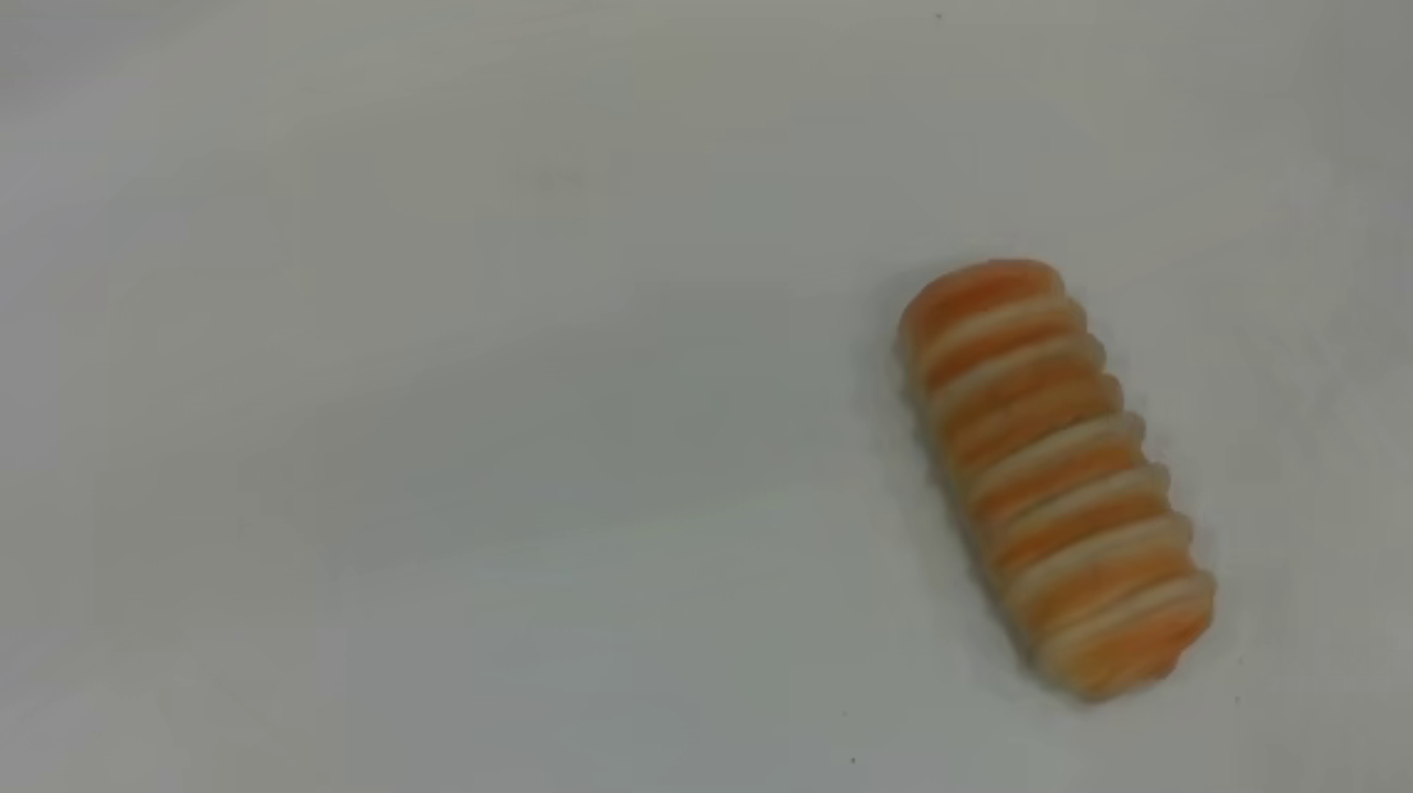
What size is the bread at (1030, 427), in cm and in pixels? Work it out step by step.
Real size ≈ 14.5 cm
Opposite edges: (957, 273), (1149, 679)
Size in pixels = sqrt((1149 - 957)^2 + (679 - 273)^2) = 449 px
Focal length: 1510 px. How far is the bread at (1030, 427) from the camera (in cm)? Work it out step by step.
Distance = focal length * real size / size in pixels = 1510 * 14.5 / 449 = 48.8 cm
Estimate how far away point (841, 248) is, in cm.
52.9
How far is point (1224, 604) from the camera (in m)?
0.491
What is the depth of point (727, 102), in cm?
54.5
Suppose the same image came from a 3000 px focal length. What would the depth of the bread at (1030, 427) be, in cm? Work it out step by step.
Distance = focal length * real size / size in pixels = 3000 * 14.5 / 449 = 96.9 cm
